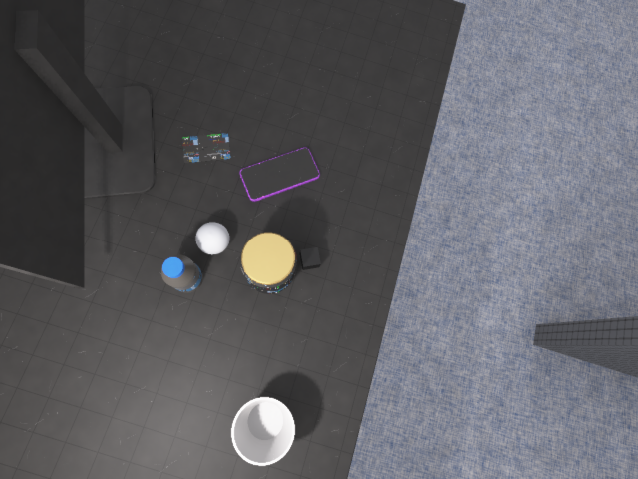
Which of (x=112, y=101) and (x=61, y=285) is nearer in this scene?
(x=61, y=285)

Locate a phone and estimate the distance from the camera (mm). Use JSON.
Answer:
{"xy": [279, 174], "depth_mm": 767}

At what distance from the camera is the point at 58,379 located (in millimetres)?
654

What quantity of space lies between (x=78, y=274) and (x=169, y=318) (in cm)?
16.5

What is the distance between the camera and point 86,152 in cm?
74.3

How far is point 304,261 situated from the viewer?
70.6cm

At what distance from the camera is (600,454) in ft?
5.284

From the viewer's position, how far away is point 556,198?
1.878m

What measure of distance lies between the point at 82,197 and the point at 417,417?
4.698 ft

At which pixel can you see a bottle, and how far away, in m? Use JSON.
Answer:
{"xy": [181, 273], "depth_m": 0.617}

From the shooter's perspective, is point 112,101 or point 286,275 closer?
point 286,275

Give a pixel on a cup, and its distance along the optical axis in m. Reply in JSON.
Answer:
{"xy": [263, 431], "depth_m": 0.658}

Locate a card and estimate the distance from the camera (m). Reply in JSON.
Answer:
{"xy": [206, 148], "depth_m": 0.775}

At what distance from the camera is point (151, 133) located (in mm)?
763

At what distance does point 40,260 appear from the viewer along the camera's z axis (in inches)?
19.42

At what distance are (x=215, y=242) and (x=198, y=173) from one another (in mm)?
162

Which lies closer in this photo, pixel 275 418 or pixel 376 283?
pixel 275 418

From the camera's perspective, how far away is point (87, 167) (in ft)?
2.415

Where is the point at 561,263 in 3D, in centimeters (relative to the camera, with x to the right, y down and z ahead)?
(107.1, 10.8, 179.8)

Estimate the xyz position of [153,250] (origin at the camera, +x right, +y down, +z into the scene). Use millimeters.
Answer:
(-293, 20, 719)

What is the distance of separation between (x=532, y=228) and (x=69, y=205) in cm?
181.4
